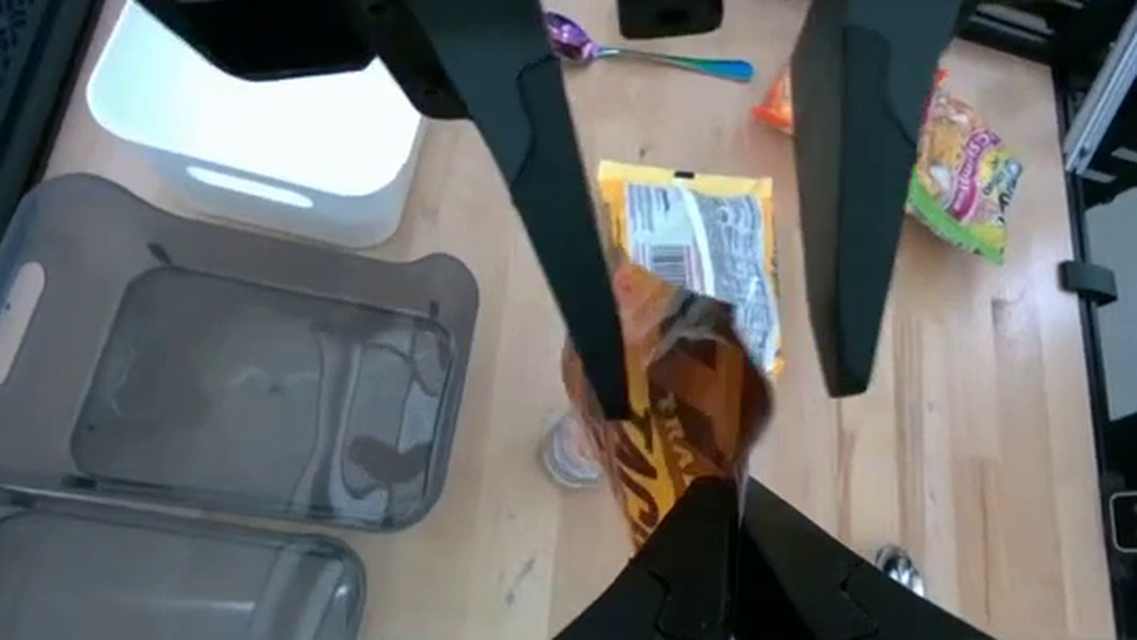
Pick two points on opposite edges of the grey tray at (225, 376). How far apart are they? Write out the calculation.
True span: about 14.4 cm
Edge pixels: (190, 507), (240, 232)
Apparent span = sqrt((240 - 190)^2 + (507 - 232)^2) = 280 px
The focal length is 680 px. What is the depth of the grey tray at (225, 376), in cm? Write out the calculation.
Depth = focal length * true span / apparent span = 680 * 14.4 / 280 = 35.0 cm
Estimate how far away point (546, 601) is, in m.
0.39
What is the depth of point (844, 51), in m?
0.10
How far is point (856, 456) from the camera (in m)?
0.47
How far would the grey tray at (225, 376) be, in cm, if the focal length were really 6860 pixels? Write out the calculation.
Depth = focal length * true span / apparent span = 6860 * 14.4 / 280 = 352.8 cm
